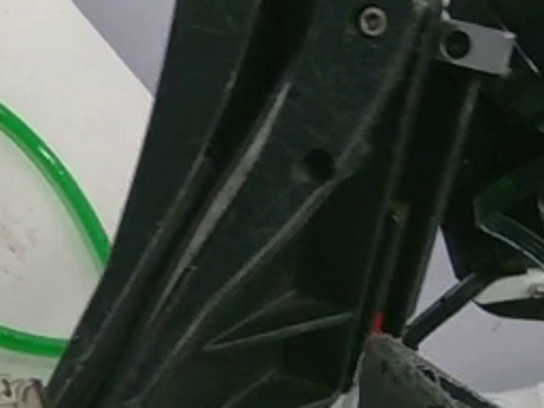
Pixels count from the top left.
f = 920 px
The range from the camera to the spot at x=39, y=1 is 72.8 cm.
The direct distance between the spot at x=451, y=92 and the spot at x=18, y=381 works out to 35.4 cm.
The range from the camera to the spot at x=226, y=366 is 20.1 cm.
As the crow flies, the spot at x=39, y=1 to the spot at x=508, y=24 is 53.4 cm.
